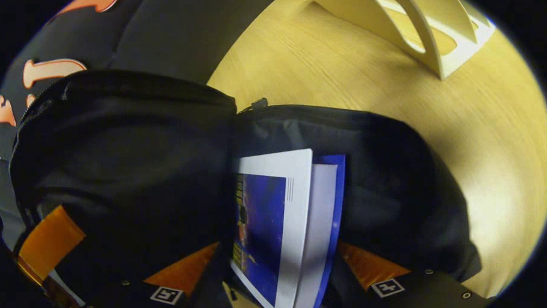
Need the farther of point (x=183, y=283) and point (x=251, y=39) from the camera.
The farther one is point (x=251, y=39).
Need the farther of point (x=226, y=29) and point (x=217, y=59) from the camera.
The farther one is point (x=217, y=59).
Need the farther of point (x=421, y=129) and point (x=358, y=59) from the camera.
The farther one is point (x=358, y=59).
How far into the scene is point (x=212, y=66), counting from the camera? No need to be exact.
Roughly 0.52m.
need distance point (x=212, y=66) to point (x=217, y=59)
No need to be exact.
They're about 0.03m apart.
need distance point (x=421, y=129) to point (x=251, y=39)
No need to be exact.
About 0.43m apart.
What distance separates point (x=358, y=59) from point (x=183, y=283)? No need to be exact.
I get 0.27m.
